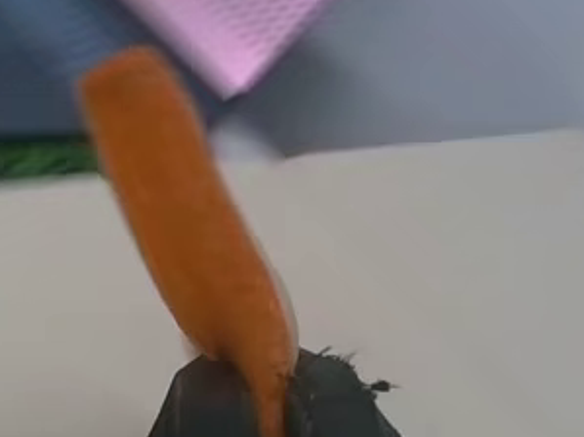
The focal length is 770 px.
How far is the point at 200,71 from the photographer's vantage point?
31.10 inches

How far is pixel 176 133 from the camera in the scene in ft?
0.323

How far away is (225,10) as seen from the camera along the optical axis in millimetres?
787

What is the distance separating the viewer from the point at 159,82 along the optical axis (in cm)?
10.2

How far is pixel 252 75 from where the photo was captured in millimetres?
762

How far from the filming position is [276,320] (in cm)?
8.7

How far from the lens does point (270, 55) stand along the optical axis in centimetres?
75.9

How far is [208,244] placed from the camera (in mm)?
90

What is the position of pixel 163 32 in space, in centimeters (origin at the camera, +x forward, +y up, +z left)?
(82.3, 19.4, 13.7)

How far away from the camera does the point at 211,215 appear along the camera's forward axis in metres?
0.093

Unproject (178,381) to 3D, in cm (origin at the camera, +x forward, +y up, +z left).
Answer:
(7.9, -1.7, 1.2)
